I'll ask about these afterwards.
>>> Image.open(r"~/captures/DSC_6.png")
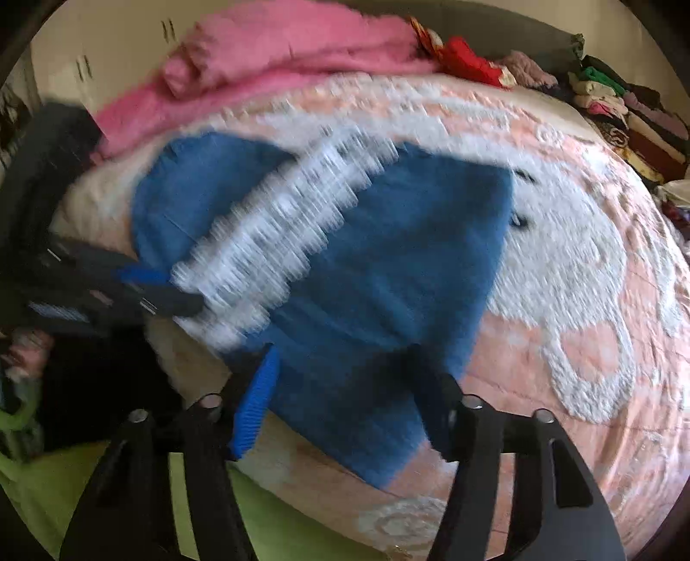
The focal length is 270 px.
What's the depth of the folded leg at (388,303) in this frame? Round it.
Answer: 5 in
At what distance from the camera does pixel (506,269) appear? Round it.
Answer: 6 in
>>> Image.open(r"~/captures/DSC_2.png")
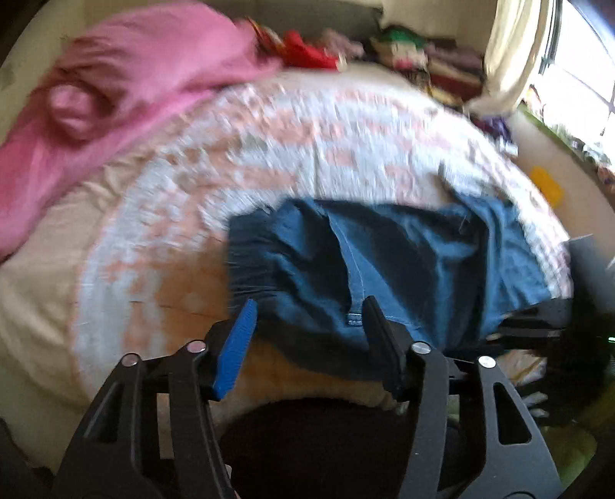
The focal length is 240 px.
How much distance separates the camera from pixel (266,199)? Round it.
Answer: 11 in
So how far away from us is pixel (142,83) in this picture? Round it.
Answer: 9 in
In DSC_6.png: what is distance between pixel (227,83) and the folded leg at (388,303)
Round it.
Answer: 26 in
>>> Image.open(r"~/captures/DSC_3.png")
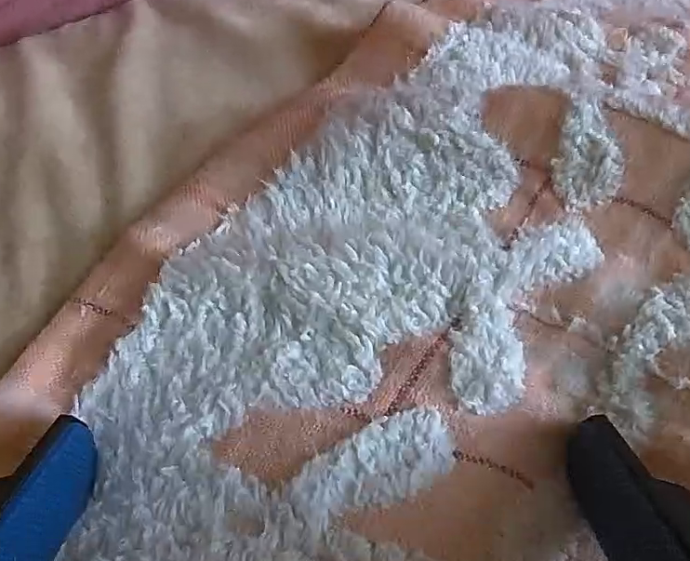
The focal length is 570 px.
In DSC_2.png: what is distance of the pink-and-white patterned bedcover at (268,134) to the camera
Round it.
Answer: 14 in
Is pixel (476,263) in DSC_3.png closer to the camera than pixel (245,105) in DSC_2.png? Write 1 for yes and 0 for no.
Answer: 1
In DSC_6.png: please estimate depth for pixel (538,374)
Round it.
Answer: 4 in
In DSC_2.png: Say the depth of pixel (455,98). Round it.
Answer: 53 in
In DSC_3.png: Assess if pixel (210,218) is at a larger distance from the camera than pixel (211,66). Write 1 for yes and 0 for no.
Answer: 0
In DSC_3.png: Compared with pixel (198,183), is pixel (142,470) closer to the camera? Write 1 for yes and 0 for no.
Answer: 1
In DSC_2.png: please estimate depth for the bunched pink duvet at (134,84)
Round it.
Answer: 9 in
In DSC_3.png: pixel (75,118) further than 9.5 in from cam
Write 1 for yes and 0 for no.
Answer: 0
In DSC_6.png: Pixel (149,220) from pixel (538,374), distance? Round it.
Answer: 12 in
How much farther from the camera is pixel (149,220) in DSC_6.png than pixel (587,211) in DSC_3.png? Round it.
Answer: 3 in
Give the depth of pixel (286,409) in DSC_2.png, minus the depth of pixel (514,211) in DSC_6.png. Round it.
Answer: -1 in
